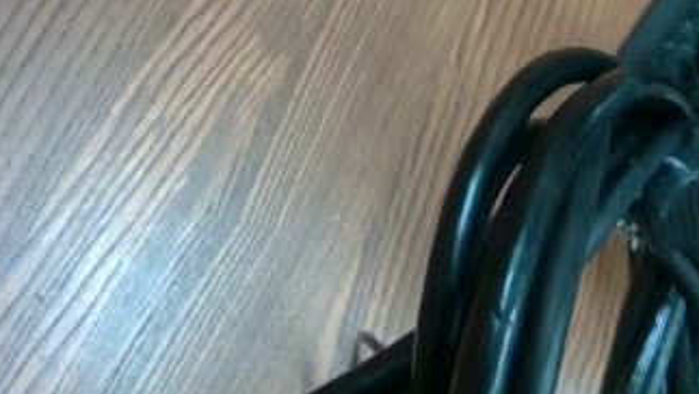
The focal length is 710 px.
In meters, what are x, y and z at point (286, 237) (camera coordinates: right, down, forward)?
(-0.035, 0.024, 0.430)

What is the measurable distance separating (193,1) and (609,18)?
29.8cm

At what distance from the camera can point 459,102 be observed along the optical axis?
47.3 centimetres

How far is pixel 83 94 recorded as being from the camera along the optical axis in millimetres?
429

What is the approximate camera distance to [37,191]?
41.2cm

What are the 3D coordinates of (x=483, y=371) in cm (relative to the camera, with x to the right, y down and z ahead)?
(1.4, 1.9, 7.4)

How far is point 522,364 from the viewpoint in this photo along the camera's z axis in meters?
0.074

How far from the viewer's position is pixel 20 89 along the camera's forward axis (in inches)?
16.67

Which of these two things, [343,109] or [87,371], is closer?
[87,371]

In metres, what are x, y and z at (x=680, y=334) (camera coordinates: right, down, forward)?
(0.062, 0.026, 0.124)

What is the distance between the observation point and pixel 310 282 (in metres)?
0.427

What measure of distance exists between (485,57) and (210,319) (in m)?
0.249

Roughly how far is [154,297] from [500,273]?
0.357m

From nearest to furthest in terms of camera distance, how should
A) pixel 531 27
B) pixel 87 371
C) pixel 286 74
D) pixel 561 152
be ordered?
pixel 561 152 → pixel 87 371 → pixel 286 74 → pixel 531 27

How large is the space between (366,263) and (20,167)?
0.637ft

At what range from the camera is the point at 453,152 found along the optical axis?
464 millimetres

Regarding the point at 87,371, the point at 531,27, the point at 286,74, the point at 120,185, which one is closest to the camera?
the point at 87,371

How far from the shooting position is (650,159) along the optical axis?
0.317ft

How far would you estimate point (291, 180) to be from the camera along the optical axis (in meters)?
0.439

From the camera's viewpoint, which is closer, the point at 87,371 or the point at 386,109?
the point at 87,371

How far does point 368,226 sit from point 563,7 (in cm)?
22.8

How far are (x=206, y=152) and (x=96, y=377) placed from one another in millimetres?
135

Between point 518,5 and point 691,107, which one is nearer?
point 691,107
